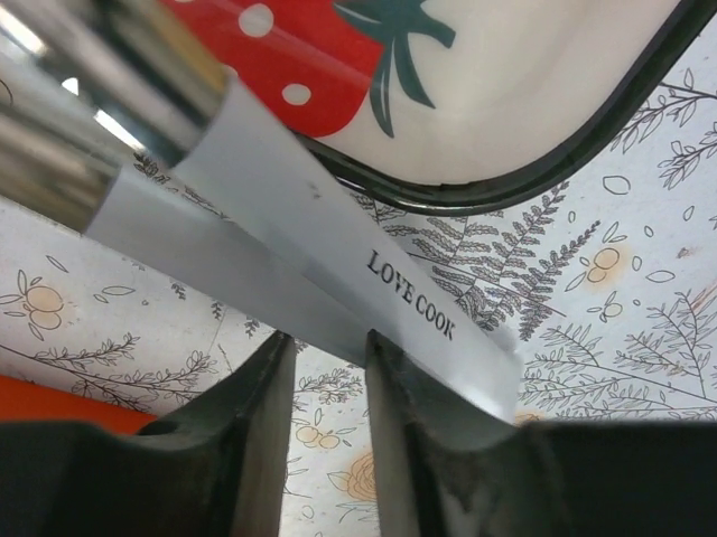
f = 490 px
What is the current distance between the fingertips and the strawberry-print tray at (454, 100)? Close to 3.0 inches.
